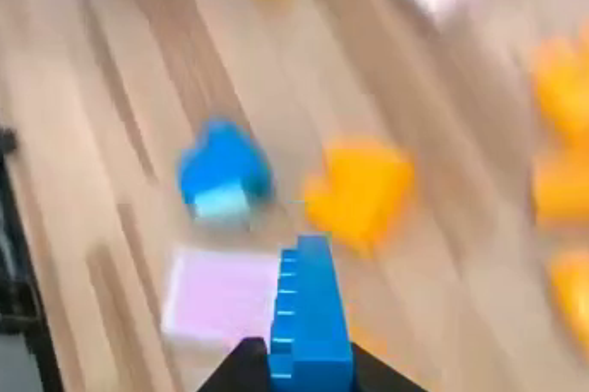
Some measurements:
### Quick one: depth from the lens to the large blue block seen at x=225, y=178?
The camera sees the large blue block seen at x=225, y=178 at a depth of 40.3 cm.

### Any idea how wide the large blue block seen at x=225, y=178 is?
The width across the large blue block seen at x=225, y=178 works out to 6.7 cm.

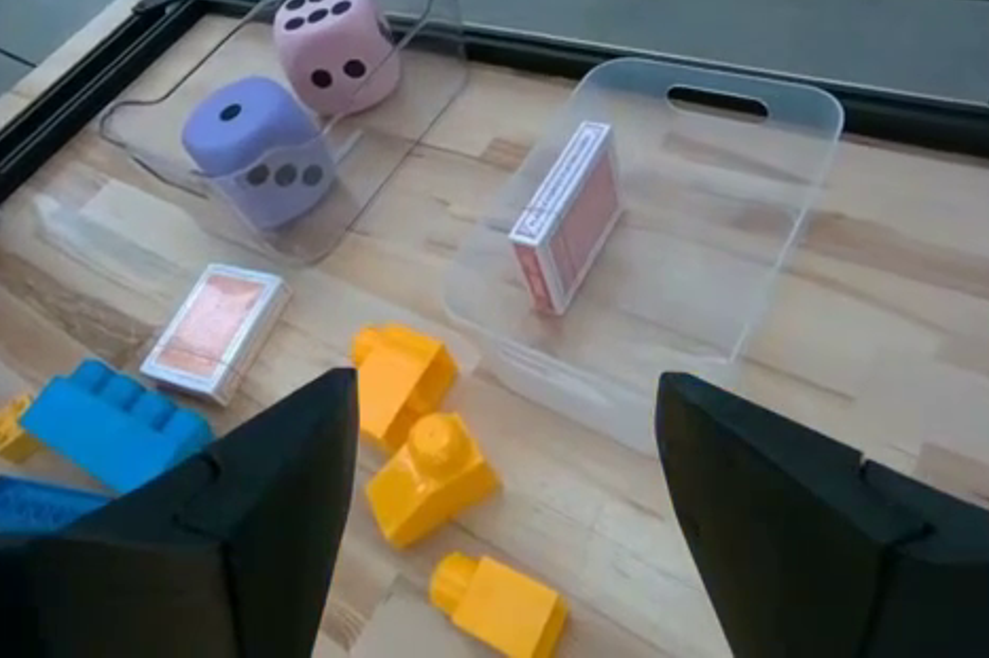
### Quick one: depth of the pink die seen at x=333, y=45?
The camera sees the pink die seen at x=333, y=45 at a depth of 52.3 cm.

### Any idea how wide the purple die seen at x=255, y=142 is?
The width across the purple die seen at x=255, y=142 works out to 10.7 cm.

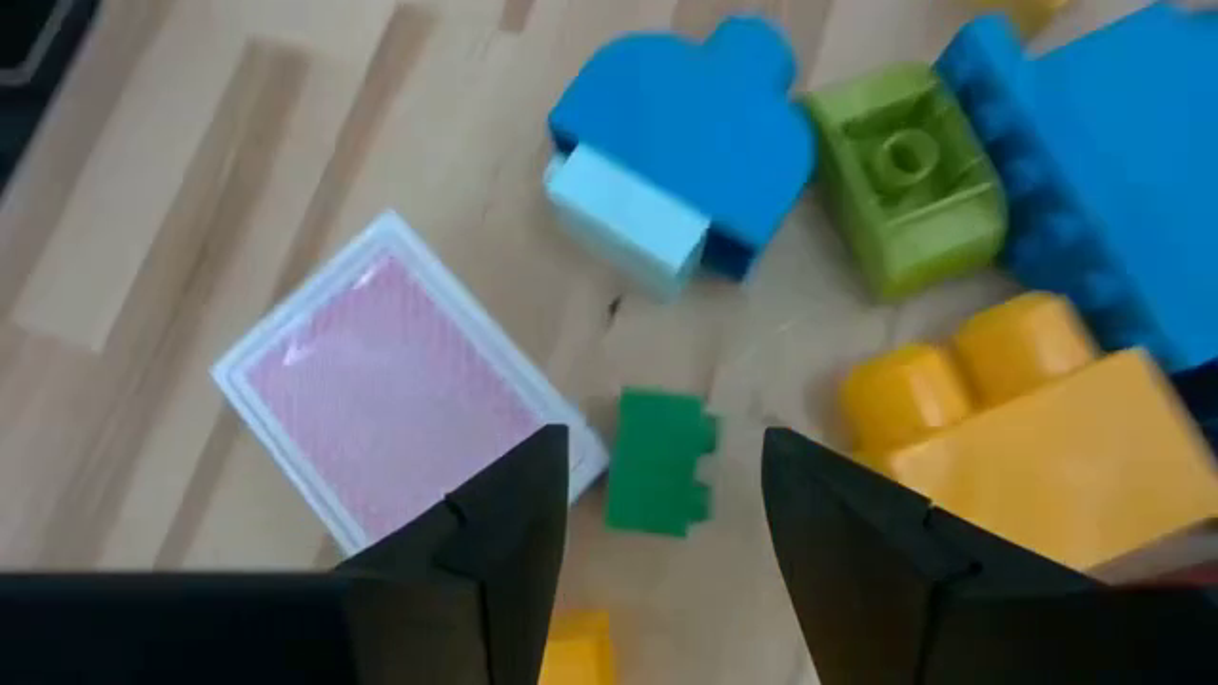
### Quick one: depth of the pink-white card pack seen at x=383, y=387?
The camera sees the pink-white card pack seen at x=383, y=387 at a depth of 15.8 cm.

